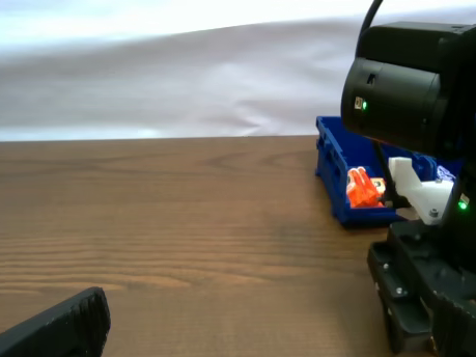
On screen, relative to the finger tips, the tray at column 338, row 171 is higher.
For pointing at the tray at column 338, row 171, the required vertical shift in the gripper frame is down.
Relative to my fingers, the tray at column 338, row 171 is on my right.
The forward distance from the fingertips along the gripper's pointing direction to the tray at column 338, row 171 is 289 millimeters.
